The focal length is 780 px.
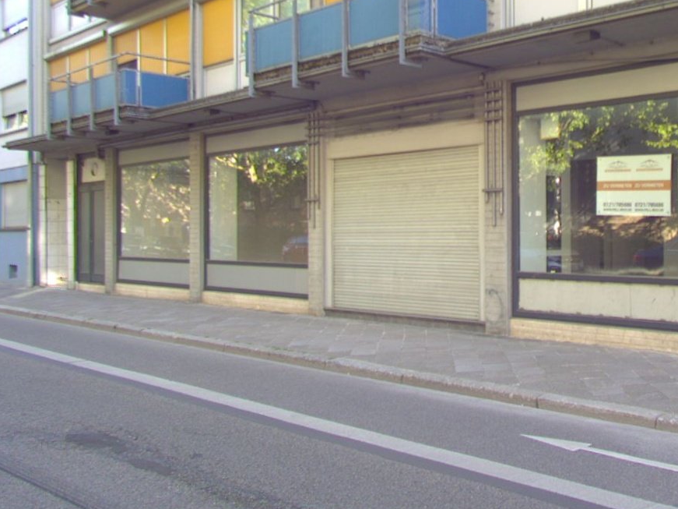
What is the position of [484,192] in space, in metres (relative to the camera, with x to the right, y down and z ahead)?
(1.98, -0.82, 10.38)

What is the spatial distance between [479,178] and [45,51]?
52.6ft

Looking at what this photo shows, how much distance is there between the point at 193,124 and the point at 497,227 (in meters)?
8.08

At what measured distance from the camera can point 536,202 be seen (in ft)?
34.2

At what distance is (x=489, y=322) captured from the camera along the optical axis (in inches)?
411

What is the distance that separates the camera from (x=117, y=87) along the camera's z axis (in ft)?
51.9

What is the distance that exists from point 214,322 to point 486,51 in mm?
6814

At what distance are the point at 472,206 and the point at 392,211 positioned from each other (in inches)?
64.1

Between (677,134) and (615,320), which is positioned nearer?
(615,320)

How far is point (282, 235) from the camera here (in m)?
22.5

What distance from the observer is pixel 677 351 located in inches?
329

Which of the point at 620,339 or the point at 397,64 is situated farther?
the point at 397,64

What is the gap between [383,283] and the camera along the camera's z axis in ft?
40.2

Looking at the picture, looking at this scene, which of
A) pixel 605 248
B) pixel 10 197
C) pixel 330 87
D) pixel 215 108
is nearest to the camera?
pixel 330 87

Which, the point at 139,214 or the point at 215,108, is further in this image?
the point at 139,214

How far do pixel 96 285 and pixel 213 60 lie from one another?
23.4ft

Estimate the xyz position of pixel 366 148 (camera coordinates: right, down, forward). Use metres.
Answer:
(0.46, -1.65, 12.51)

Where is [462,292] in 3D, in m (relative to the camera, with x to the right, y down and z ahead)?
(1.78, 0.53, 10.96)

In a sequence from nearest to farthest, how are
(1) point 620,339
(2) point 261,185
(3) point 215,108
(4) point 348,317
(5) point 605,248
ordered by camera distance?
(1) point 620,339 → (4) point 348,317 → (3) point 215,108 → (5) point 605,248 → (2) point 261,185

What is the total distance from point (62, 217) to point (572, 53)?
678 inches

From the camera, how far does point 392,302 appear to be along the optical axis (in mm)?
12122

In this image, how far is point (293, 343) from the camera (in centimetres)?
1092

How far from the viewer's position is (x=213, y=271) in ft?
53.3
